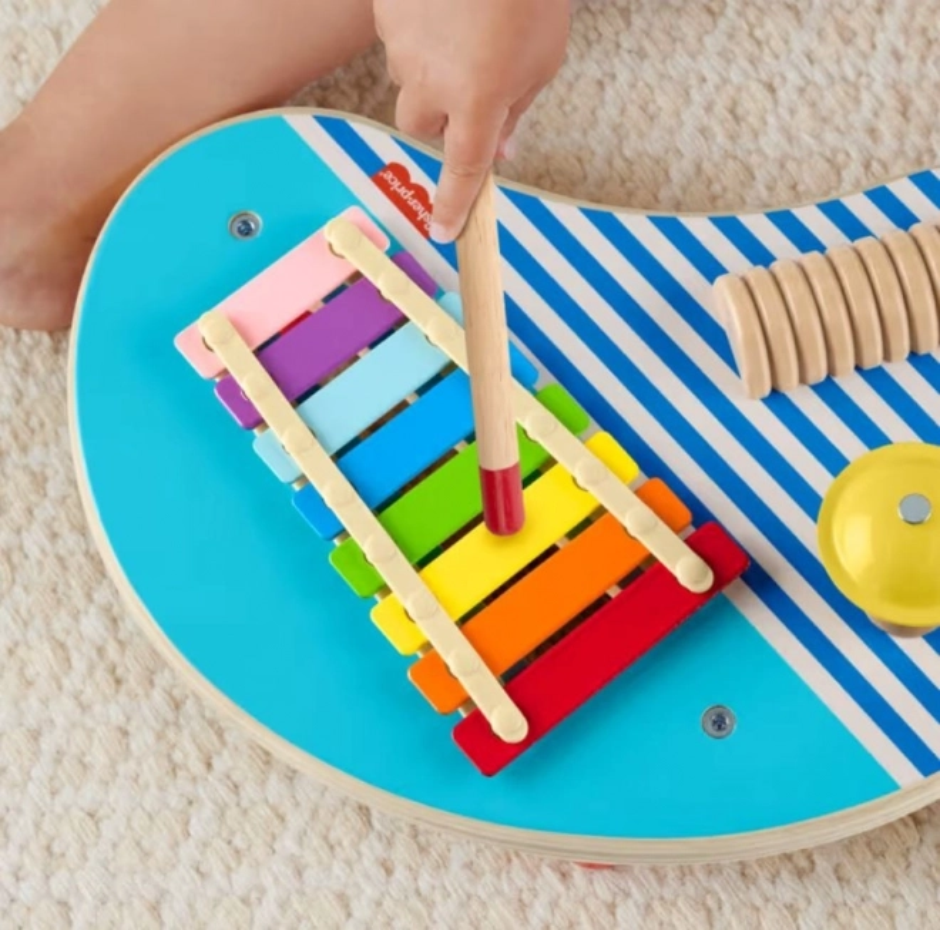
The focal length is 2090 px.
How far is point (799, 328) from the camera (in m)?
0.666
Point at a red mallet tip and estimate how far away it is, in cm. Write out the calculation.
Position in the image: (503, 500)
Edge pixels: (500, 469), (506, 534)
Size in the image = √((506 − 500)² + (534 − 469)²) = 65 px
Actual size ≈ 1.9 cm
Depth = focal length × actual size ÷ size in the image = 2090 × 1.9 ÷ 65 = 61.1 cm
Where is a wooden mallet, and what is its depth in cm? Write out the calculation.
Position in the image: (490, 366)
Edge pixels: (487, 173), (504, 534)
Size in the image = √((504 − 487)² + (534 − 173)²) = 361 px
Actual size ≈ 9.5 cm
Depth = focal length × actual size ÷ size in the image = 2090 × 9.5 ÷ 361 = 55.0 cm
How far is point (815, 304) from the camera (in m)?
0.669
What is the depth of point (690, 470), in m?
0.671
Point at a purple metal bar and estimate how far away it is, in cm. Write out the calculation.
Position in the image: (324, 341)
Edge pixels: (230, 409), (423, 269)
Size in the image = √((423 − 230)² + (409 − 269)²) = 238 px
Actual size ≈ 7.8 cm
Depth = focal length × actual size ÷ size in the image = 2090 × 7.8 ÷ 238 = 68.5 cm
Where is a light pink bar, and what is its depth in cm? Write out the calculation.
Position in the image: (281, 292)
Edge pixels: (190, 361), (375, 224)
Size in the image = √((375 − 190)² + (361 − 224)²) = 230 px
Actual size ≈ 7.6 cm
Depth = focal length × actual size ÷ size in the image = 2090 × 7.6 ÷ 230 = 69.1 cm
